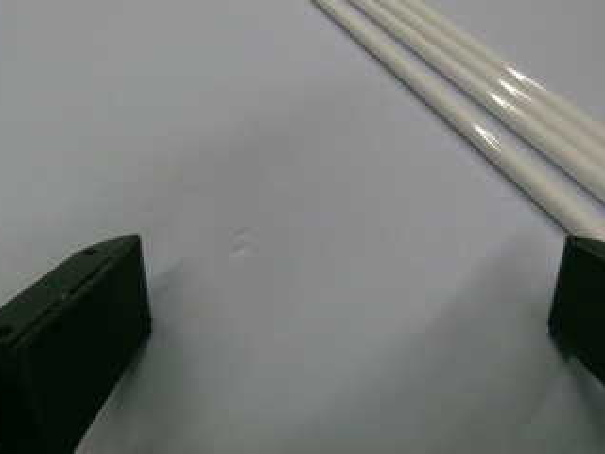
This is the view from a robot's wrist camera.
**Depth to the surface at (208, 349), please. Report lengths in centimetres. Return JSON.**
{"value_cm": 9.4}

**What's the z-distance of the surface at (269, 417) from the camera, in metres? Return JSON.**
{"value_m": 0.088}

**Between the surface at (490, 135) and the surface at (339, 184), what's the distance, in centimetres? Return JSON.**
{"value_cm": 4.7}

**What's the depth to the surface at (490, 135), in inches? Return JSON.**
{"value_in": 4.6}

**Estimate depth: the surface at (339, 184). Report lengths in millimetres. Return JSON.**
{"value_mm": 112}

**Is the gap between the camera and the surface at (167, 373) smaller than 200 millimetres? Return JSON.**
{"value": true}

